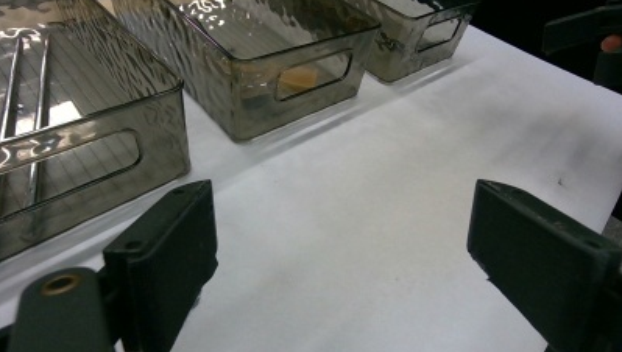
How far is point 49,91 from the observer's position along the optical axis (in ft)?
0.931

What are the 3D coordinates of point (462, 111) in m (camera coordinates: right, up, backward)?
(0.166, 0.071, -0.368)

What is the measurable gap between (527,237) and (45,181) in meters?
0.270

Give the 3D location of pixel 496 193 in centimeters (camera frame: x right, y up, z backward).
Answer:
(4.6, -0.4, -8.2)

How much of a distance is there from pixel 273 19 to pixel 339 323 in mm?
358

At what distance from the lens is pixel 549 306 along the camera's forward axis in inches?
2.67

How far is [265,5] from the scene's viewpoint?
16.29 inches

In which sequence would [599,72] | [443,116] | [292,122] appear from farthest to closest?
[443,116] → [292,122] → [599,72]

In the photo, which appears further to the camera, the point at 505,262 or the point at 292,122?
the point at 292,122

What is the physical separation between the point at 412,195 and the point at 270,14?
0.288 meters

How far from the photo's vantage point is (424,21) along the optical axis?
13.25 inches

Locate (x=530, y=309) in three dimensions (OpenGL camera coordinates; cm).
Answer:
(4.8, -2.9, -7.3)

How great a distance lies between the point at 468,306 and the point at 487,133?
203 mm

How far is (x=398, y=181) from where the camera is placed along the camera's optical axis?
0.918ft

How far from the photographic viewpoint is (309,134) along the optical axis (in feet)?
0.989

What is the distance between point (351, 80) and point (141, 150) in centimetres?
20.2

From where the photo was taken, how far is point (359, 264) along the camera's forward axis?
223mm

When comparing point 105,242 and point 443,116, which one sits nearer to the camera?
point 105,242

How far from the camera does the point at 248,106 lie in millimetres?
255

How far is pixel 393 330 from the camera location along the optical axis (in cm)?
19.7

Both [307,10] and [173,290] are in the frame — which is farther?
[307,10]

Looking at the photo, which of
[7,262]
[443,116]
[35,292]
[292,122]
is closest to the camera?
[35,292]

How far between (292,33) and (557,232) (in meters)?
0.382
